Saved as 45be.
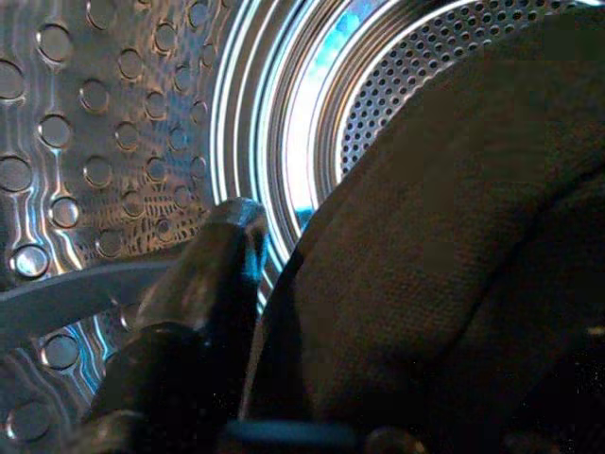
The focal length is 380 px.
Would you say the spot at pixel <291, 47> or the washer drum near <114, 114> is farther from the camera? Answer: The spot at pixel <291, 47>.
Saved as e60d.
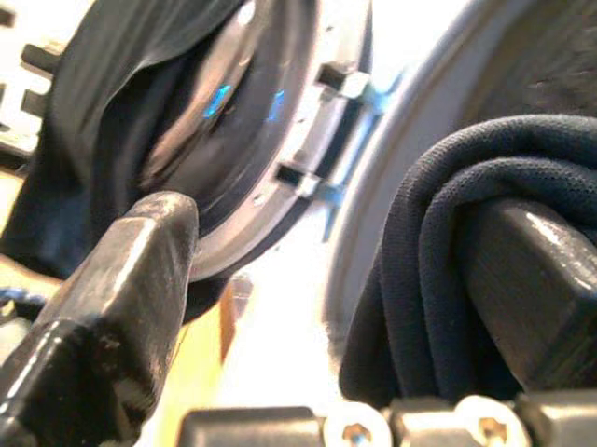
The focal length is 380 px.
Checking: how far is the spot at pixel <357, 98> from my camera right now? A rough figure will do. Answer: 28 centimetres.
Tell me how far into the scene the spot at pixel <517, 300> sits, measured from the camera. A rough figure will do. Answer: 7 centimetres.
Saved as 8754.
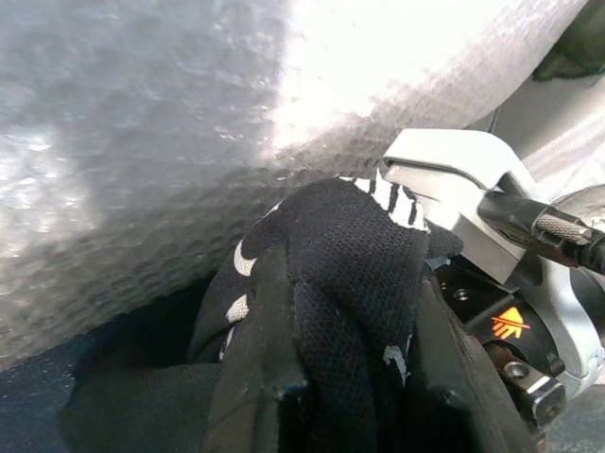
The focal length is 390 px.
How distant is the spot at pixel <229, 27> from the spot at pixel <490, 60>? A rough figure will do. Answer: 14 centimetres.
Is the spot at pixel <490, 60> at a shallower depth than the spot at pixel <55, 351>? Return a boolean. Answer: False
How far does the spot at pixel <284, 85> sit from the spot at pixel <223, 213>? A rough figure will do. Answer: 5 centimetres.
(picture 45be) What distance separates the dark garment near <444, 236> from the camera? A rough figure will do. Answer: 6 centimetres.
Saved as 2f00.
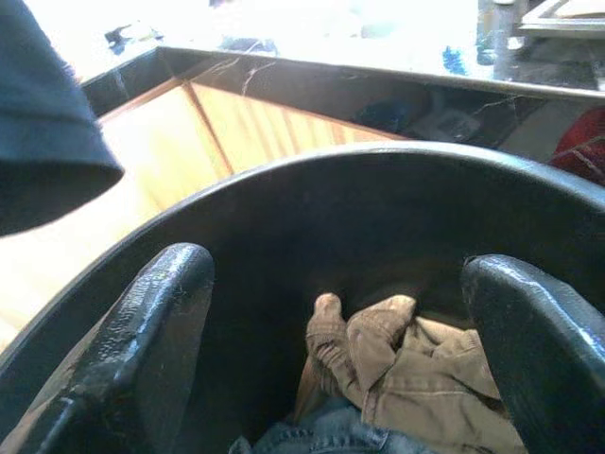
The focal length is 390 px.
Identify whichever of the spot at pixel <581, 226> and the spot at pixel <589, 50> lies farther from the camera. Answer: The spot at pixel <589, 50>.
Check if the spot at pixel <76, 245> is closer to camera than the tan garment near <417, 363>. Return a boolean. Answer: False
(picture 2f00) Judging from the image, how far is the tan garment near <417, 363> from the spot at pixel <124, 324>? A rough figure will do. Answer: 25 centimetres.
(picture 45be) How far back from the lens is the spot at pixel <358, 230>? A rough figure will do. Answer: 7 centimetres.
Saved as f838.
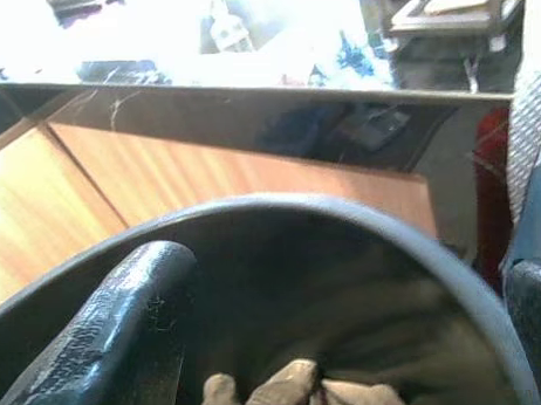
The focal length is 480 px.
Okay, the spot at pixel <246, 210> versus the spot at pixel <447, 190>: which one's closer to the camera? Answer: The spot at pixel <246, 210>.
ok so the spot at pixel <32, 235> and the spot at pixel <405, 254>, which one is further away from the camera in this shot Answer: The spot at pixel <32, 235>.
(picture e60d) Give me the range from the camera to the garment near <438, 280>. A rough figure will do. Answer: 9 centimetres.
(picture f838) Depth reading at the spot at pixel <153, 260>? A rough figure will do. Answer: 9 centimetres.
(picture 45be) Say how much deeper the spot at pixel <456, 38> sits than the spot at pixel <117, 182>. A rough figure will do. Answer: 10 centimetres.
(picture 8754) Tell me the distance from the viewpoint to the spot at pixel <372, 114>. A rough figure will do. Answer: 14 centimetres.
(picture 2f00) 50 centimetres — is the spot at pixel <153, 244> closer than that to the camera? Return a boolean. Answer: True
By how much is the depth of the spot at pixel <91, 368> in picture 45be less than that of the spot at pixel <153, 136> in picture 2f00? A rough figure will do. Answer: 79 centimetres.
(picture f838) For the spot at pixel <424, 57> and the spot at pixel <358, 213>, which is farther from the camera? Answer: The spot at pixel <424, 57>.
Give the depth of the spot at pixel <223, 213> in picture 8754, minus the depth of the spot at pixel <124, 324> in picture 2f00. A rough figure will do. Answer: 7 centimetres.
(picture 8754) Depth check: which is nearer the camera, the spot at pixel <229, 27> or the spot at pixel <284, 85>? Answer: The spot at pixel <229, 27>.
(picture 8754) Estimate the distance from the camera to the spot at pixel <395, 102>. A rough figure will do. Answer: 14 centimetres.
